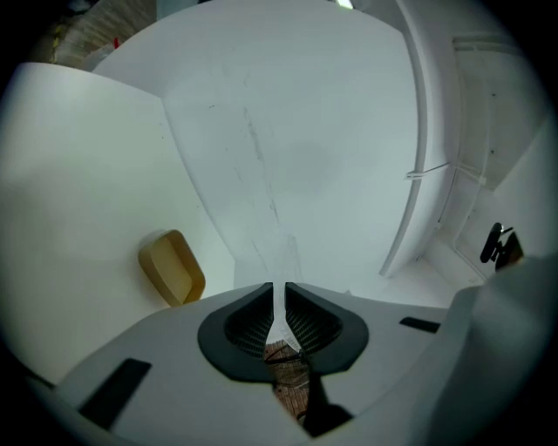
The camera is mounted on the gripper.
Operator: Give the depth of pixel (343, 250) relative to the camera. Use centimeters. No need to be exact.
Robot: approx. 87 cm
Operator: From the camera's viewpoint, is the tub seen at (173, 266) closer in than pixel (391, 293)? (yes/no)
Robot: yes
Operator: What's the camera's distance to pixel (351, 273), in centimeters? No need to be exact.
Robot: approx. 112 cm
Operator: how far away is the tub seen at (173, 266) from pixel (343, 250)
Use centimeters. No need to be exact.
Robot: approx. 94 cm
